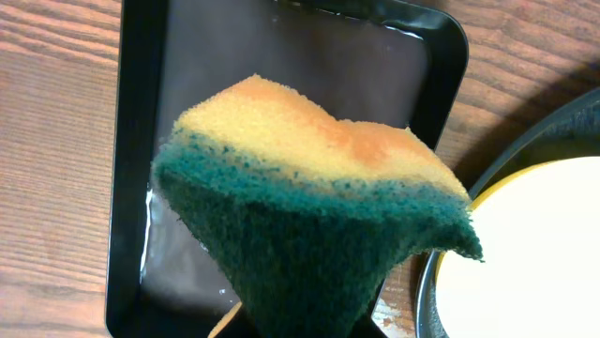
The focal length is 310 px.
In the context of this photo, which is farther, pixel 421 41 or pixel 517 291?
pixel 517 291

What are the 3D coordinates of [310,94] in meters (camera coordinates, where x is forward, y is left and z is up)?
(0.210, -0.006, 0.052)

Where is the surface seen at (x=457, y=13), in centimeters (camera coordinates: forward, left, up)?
(19.7, -10.1, 10.2)

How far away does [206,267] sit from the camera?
25.0 centimetres

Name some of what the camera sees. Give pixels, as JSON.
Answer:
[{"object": "yellow-and-green sponge", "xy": [309, 216]}]

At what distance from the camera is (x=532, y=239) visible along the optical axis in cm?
23.8

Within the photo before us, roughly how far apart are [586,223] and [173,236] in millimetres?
323

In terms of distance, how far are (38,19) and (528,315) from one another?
43.5 cm

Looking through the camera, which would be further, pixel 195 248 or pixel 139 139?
pixel 195 248

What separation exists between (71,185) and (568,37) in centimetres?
37.0

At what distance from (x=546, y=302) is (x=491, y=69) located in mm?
203

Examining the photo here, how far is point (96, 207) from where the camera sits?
238mm

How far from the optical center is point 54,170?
22.9cm

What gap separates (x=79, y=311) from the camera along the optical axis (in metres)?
0.27

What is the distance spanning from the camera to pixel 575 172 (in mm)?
214

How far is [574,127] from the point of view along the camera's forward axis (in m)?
0.21

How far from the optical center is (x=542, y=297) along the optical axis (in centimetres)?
25.3
